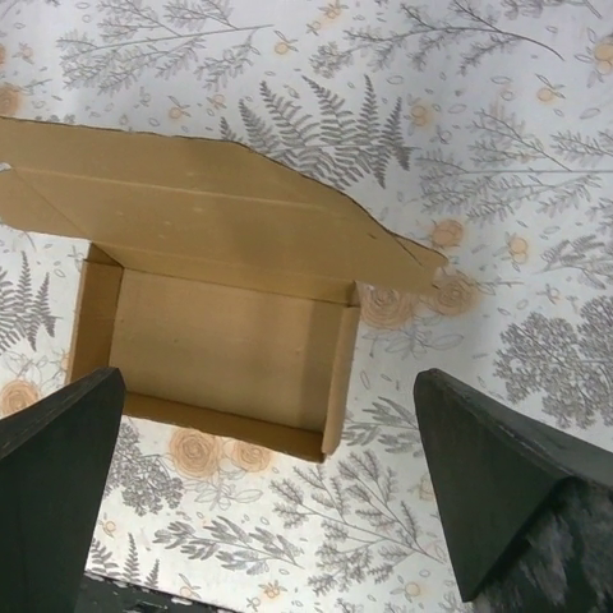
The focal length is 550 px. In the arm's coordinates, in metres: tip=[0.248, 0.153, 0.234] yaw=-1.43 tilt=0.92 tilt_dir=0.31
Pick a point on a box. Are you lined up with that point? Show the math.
Box: at (233, 248)
Spot straight below the gripper: (340, 350)
Gap right in the image: about -0.056 m
Gap up in the image: about 0.058 m
Image right, in the arm's axes = (cos(yaw), sin(yaw)) = (cos(-1.43), sin(-1.43)) = (0.140, -0.990)
Image up, in the arm's axes = (-sin(yaw), cos(yaw)) = (0.990, 0.140)
Move = gap right * image right + gap up * image up = -0.056 * (0.140, -0.990) + 0.058 * (0.990, 0.140) = (0.050, 0.064) m
New position = tip + move = (0.248, 0.153) + (0.050, 0.064) = (0.298, 0.217) m
Distance to move = sqrt(0.050^2 + 0.064^2) = 0.081 m
Lined up (within 0.02 m)? 0.081 >= 0.02, so no
